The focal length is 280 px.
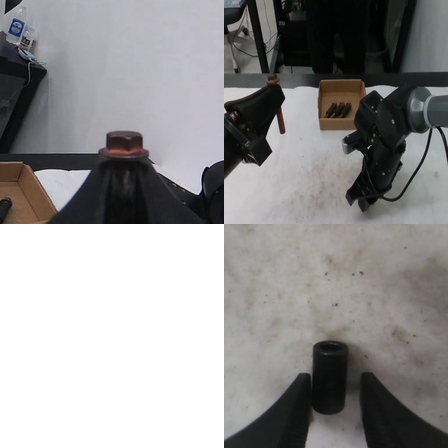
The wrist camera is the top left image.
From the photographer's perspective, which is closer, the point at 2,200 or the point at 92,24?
the point at 2,200

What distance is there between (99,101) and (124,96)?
0.136 meters

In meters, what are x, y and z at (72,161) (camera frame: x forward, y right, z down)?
(0.739, -0.102, 0.126)

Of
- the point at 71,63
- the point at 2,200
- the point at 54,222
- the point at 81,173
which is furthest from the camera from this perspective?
the point at 71,63

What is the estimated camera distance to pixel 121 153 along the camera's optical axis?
102 millimetres

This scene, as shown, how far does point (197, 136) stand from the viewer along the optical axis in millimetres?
816

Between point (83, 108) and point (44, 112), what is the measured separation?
0.327 meters

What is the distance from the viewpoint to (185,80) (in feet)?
2.754

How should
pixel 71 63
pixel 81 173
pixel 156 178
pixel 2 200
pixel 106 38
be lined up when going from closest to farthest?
pixel 156 178, pixel 2 200, pixel 81 173, pixel 106 38, pixel 71 63

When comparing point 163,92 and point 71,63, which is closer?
point 163,92

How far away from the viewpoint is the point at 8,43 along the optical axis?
5.240 feet

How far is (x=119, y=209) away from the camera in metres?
0.103

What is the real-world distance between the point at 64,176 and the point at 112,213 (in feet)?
1.889

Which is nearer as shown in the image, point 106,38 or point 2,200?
point 2,200

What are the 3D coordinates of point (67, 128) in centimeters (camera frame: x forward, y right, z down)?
(128.0, -19.6, 7.2)

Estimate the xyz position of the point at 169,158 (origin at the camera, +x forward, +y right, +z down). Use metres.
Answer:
(0.885, 0.177, 0.143)

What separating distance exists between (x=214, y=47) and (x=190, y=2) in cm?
16.3

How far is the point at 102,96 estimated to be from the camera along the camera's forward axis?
111.1 centimetres

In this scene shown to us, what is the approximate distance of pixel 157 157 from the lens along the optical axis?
0.916 meters

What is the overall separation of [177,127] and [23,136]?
1012 mm

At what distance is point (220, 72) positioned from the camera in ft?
2.500

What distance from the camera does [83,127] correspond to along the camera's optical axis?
1.194 m

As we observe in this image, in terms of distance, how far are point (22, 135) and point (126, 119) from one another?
32.26 inches
